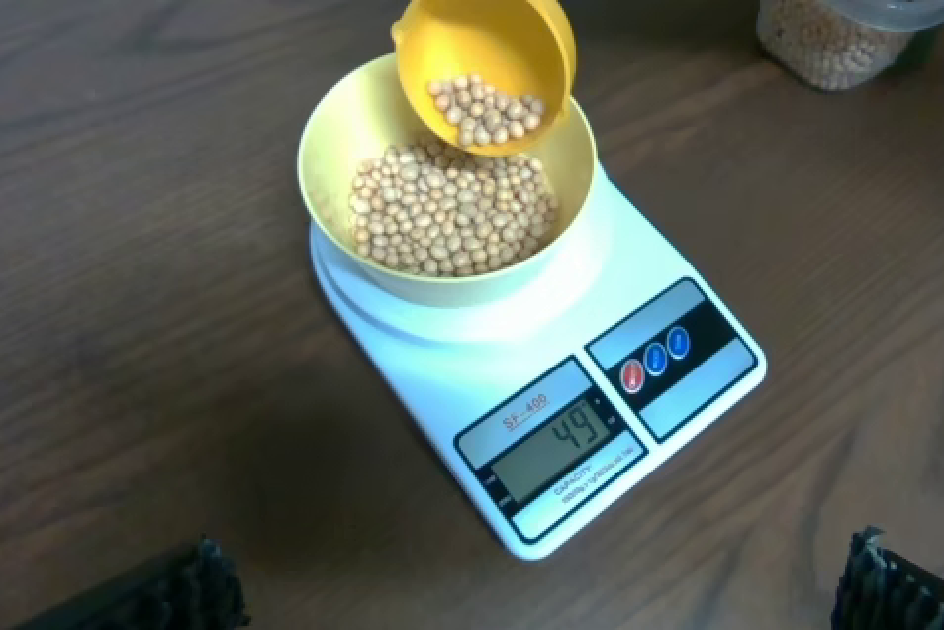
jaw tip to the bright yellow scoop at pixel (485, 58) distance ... 22.8 cm
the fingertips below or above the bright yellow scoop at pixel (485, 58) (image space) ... below
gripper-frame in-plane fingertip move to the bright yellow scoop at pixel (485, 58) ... 2.3 cm left, 6.7 cm up
